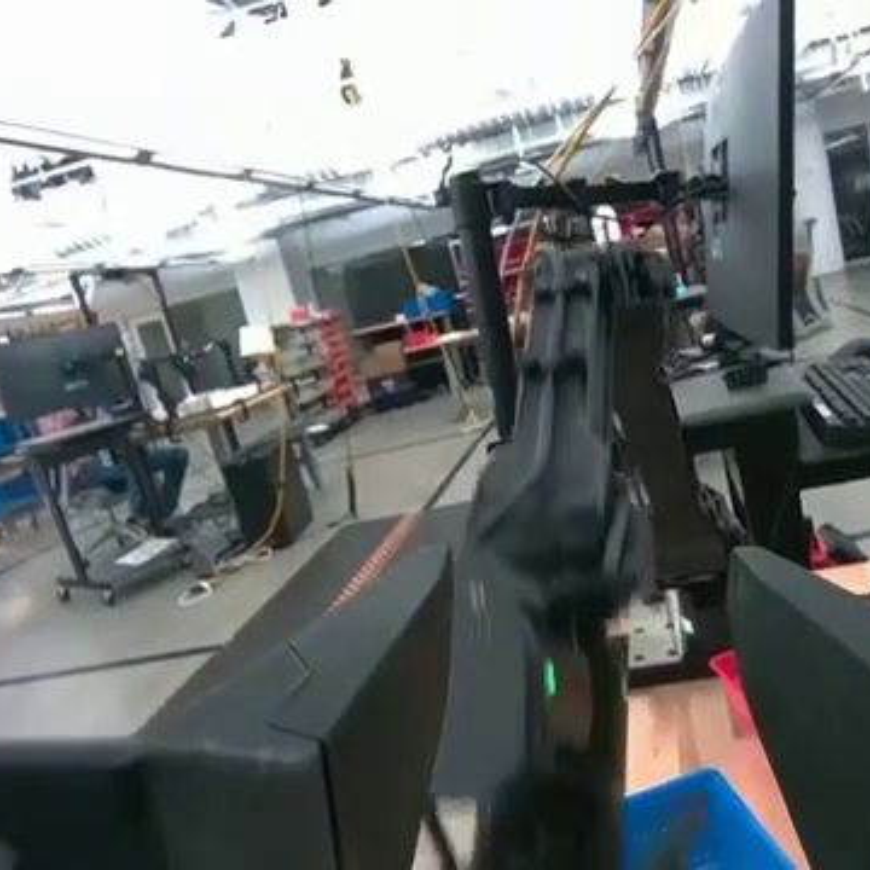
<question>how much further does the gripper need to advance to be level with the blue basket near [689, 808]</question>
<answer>0.273 meters</answer>
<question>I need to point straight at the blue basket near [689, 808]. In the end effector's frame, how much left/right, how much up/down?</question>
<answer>Right 0.091 meters, down 0.315 meters</answer>
